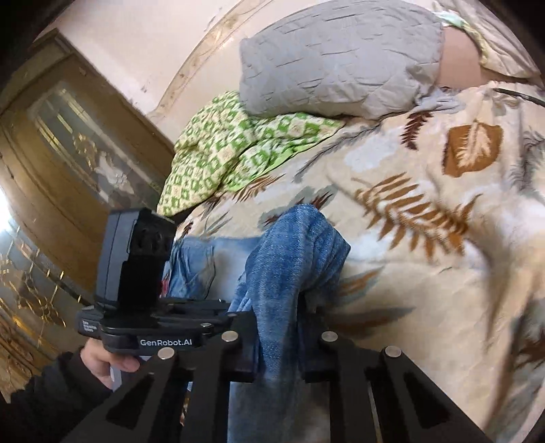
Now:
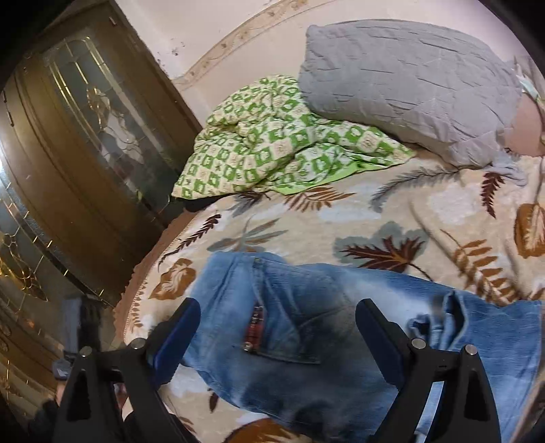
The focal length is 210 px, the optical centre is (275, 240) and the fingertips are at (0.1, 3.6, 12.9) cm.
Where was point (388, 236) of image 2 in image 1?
[301, 199]
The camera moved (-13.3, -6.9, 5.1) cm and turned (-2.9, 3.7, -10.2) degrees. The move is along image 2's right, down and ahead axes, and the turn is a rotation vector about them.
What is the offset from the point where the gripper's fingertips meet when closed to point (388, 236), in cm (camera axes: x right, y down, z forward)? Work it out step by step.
In image 1: (301, 199)
Lens distortion: too large to triangulate
Depth ≈ 27.7 cm
Right of the camera ≈ 16.6 cm
Down from the camera ≈ -0.5 cm
From the fingertips = (right, down, depth) - fingertips = (16.6, -0.5, 27.7) - (0.1, 3.6, 12.9) = (16.5, -4.1, 14.8) cm
Between the fingers? no
